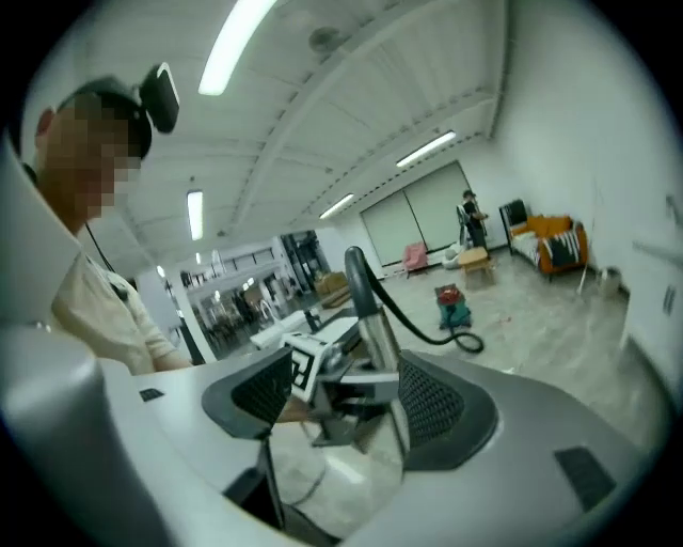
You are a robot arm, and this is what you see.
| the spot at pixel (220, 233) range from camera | 2.48 m. |
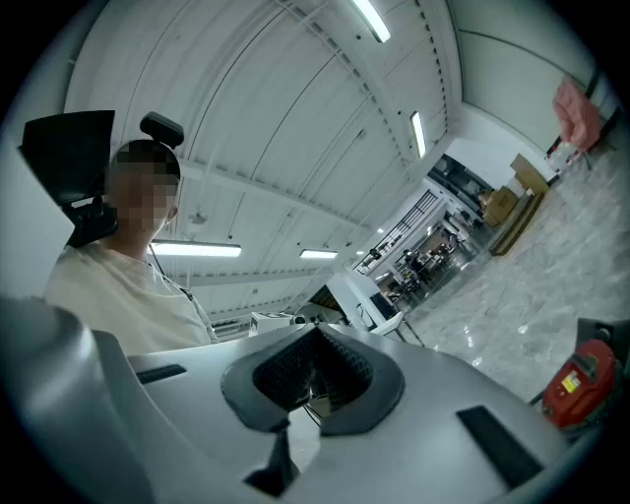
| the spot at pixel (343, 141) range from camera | 1.76 m. |
